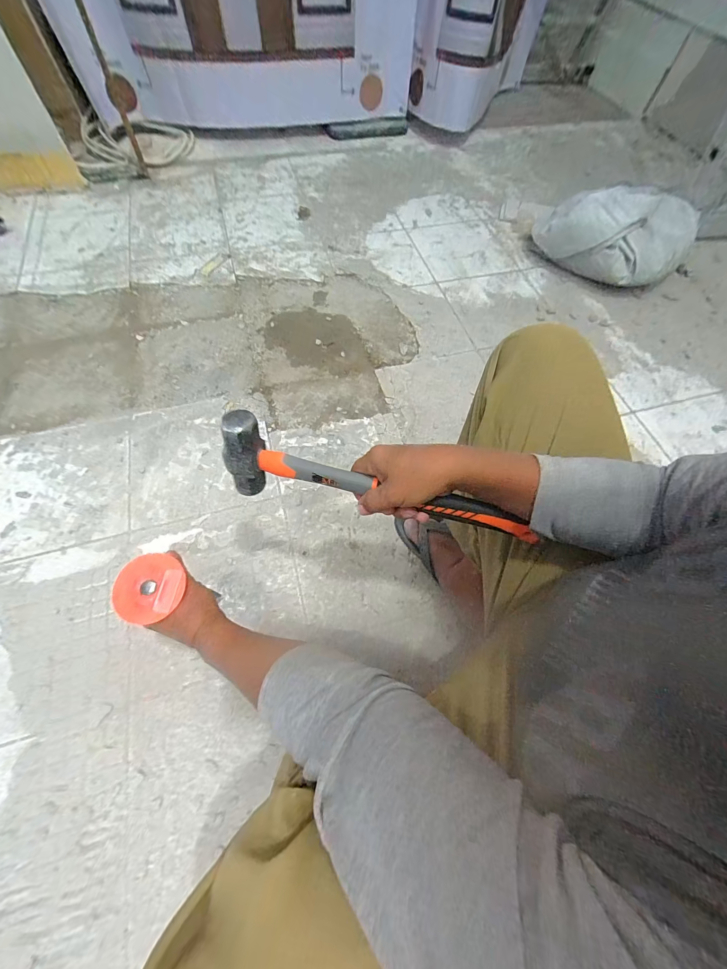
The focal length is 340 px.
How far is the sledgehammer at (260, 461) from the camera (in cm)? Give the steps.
Edges: (221, 421), (535, 543)
Physical size across the view: about 37.5 cm
Size in pixels = sqrt((535 - 221)^2 + (543 - 421)^2) = 337 px
Distance = focal length * physical size / size in pixels = 340 * 37.5 / 337 = 37.8 cm
